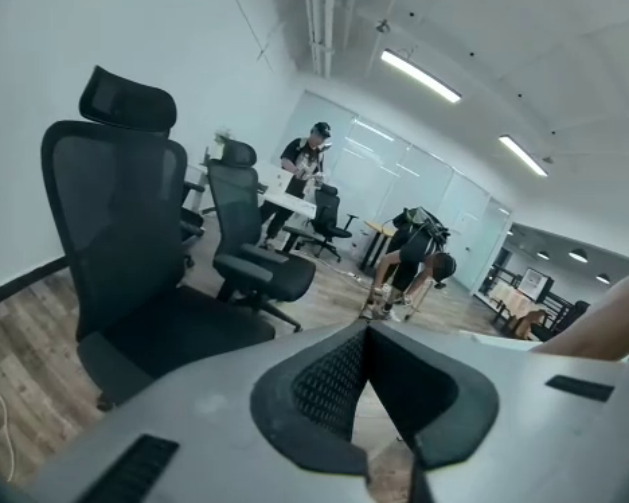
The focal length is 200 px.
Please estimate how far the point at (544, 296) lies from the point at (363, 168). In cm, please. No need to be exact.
~373 cm
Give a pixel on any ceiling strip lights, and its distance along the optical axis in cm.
(420, 78), 179 cm
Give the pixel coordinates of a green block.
not visible
